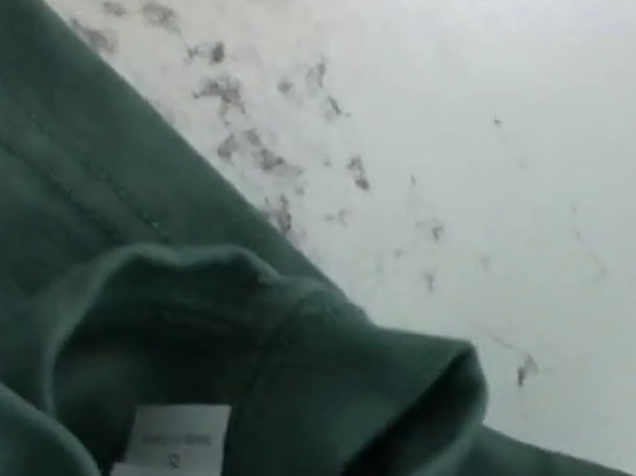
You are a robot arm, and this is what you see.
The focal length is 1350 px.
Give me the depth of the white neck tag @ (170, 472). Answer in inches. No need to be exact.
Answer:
about 8 inches
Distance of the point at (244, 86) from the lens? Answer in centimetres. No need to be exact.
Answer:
about 26 centimetres
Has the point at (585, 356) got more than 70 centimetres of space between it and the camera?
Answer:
no
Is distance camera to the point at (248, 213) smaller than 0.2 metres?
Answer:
no
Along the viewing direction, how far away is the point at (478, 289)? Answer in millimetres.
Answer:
about 277 millimetres
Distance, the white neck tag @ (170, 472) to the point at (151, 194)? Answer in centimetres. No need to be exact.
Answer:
about 5 centimetres
